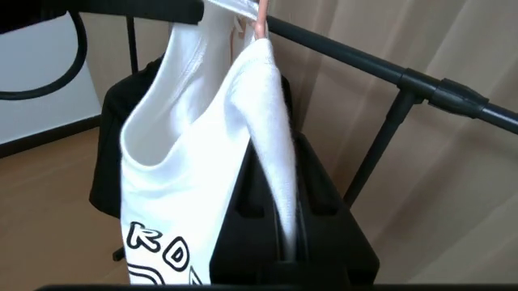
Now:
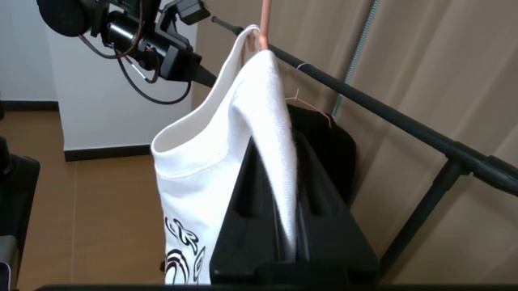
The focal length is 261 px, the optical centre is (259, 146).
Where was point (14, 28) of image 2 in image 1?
out of view
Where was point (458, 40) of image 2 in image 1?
out of view
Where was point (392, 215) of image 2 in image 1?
[335, 147]
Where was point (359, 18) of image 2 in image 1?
out of view
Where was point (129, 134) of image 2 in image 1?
[11, 122]
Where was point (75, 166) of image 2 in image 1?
out of view
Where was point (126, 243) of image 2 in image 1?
[59, 249]
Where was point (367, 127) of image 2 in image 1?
[296, 61]
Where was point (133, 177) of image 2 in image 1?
[39, 172]
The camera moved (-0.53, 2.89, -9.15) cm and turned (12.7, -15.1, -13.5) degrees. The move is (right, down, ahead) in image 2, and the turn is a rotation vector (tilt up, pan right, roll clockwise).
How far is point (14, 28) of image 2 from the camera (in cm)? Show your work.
In image 1: out of view, so can't triangulate
Depth ≈ 167.8 cm
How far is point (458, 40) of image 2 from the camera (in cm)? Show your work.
In image 1: out of view, so can't triangulate
Depth ≈ 51.1 cm
